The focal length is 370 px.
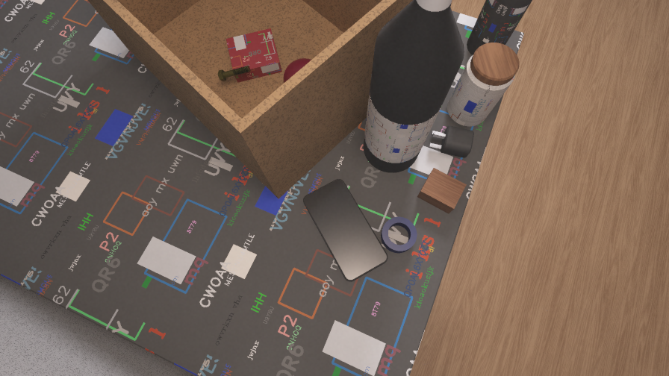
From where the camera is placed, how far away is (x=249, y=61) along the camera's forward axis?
2.003 ft

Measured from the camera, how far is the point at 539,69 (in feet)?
4.383

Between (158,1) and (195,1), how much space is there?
0.243ft

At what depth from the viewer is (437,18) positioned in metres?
0.311

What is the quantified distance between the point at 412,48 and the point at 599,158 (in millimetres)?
1198

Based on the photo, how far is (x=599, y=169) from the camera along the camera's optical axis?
3.967ft

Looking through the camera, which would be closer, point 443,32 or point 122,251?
point 443,32

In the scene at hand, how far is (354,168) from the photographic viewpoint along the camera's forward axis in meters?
0.579

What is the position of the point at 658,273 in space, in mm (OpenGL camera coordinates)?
(960, -254, -1102)

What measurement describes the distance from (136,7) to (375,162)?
18.44 inches

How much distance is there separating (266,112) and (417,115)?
6.43 inches

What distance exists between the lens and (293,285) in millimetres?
525

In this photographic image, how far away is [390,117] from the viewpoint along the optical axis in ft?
1.388

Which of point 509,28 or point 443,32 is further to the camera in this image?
point 509,28

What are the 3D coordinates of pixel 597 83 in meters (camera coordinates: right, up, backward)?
(0.929, 0.370, -1.312)

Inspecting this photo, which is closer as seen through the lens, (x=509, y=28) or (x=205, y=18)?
(x=509, y=28)

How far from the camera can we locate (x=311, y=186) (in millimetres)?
571
